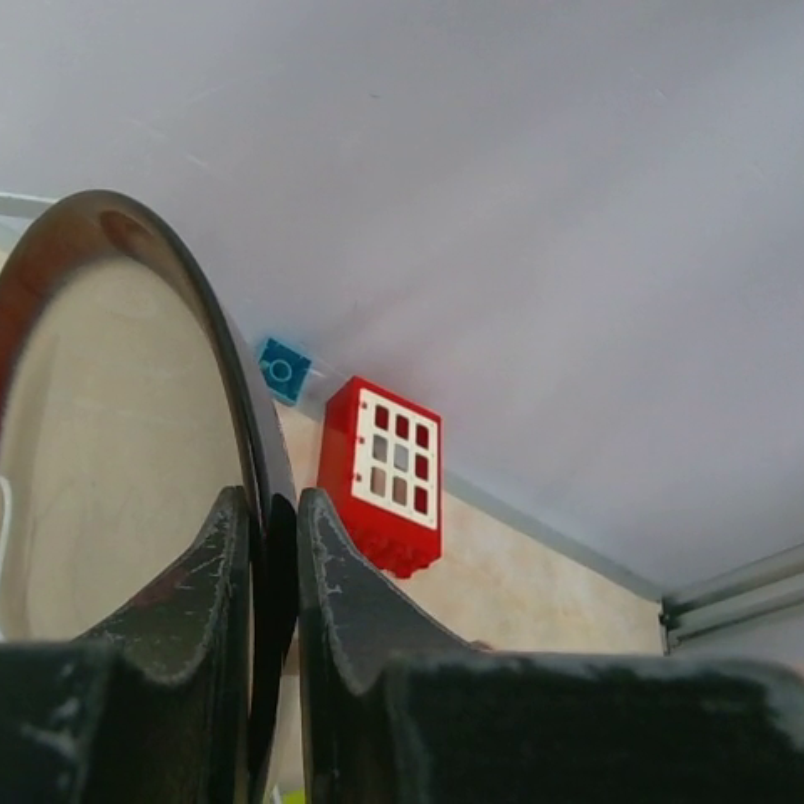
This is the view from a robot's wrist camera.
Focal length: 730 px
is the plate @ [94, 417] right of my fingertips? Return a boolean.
False
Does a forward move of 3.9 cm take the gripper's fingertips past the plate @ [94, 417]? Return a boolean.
False
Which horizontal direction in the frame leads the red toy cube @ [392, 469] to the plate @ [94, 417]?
Left.
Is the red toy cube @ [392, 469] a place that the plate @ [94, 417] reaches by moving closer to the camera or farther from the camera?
Farther.
